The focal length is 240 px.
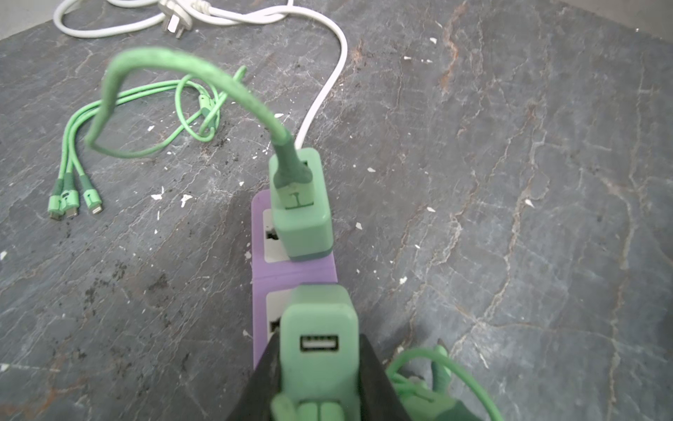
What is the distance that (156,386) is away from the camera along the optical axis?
14.1 centimetres

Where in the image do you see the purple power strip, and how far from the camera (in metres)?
[291,269], 0.138 metres

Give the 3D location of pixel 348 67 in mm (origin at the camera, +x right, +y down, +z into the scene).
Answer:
(29, -147, 260)

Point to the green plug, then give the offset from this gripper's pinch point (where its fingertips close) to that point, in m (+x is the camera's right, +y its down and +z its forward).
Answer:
(316, 313), offset (-0.001, -0.017, -0.012)

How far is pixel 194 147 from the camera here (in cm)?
21.6

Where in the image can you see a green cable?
[182, 66]

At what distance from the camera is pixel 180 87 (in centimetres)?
18.3

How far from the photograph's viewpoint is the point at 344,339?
8.1cm

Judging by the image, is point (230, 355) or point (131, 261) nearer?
point (230, 355)

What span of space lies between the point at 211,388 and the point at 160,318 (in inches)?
2.18

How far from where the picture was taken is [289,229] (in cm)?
10.1

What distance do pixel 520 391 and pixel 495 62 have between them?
29.1 cm

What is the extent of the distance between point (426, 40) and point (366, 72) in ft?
0.302

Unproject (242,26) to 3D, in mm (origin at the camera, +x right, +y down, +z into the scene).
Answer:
(-99, -216, 296)

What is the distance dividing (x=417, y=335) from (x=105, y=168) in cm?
28.0

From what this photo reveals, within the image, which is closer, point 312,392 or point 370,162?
point 312,392

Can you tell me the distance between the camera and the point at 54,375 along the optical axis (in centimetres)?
14.4

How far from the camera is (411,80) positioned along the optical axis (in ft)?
0.820

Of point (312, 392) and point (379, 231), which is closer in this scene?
point (312, 392)

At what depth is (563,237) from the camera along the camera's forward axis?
0.176 metres
